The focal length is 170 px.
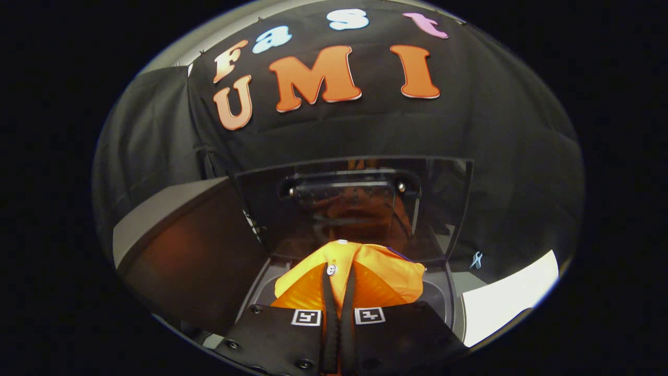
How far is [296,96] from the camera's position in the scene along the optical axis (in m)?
0.58

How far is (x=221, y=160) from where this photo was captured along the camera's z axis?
0.85 meters

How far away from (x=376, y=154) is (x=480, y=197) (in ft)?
1.92

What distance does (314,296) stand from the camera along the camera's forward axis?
0.277 feet

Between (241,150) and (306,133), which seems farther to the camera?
(241,150)

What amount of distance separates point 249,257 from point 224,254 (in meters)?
0.07

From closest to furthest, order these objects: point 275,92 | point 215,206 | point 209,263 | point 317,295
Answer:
point 317,295 → point 209,263 → point 215,206 → point 275,92

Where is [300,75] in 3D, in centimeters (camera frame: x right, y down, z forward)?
(-16.0, -55.0, 52.1)

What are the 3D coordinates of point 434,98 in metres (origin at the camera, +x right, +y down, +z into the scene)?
(0.371, -0.408, 0.469)

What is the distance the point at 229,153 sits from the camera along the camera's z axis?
815mm

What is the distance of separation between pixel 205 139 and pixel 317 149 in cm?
77.9

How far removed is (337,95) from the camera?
1.795 feet

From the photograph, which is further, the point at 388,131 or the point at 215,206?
the point at 388,131

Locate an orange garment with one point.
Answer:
(383, 277)

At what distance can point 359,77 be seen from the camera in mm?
490

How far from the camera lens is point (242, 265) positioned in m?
0.28

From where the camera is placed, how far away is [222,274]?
221mm

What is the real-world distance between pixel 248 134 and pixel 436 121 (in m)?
0.86
